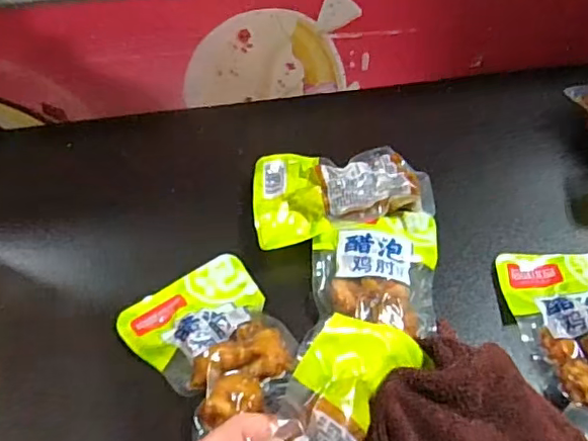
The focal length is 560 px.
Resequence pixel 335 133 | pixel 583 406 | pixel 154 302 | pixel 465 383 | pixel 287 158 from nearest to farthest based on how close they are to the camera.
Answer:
pixel 465 383 → pixel 583 406 → pixel 154 302 → pixel 287 158 → pixel 335 133

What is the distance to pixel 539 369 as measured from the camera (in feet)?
1.03

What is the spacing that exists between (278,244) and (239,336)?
2.65 inches

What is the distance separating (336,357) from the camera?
0.797ft

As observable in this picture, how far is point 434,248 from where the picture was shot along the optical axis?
0.37 meters

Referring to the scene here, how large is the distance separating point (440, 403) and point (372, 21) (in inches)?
11.66

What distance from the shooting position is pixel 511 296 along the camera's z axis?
1.134 feet

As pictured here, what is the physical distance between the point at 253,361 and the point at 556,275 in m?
0.20

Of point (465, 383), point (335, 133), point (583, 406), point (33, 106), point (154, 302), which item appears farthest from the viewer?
point (335, 133)

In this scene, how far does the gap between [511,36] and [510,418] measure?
0.34 metres

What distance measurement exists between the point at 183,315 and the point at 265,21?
0.719 ft

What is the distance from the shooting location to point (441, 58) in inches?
18.25

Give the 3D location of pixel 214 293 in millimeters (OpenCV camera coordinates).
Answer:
(-49, 46, 362)

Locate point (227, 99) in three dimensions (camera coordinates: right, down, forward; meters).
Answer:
(-0.054, -0.100, 0.465)

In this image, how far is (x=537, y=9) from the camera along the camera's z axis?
44.0 centimetres

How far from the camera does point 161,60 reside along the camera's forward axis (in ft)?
1.43

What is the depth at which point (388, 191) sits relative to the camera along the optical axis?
1.222ft

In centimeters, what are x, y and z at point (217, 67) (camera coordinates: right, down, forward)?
(-5.9, -11.9, 44.0)

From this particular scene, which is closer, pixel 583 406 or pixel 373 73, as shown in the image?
pixel 583 406

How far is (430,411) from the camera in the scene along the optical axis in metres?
0.23

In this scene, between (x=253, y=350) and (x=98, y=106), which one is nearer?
(x=253, y=350)

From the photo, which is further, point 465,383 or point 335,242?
point 335,242

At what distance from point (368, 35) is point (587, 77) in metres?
0.19
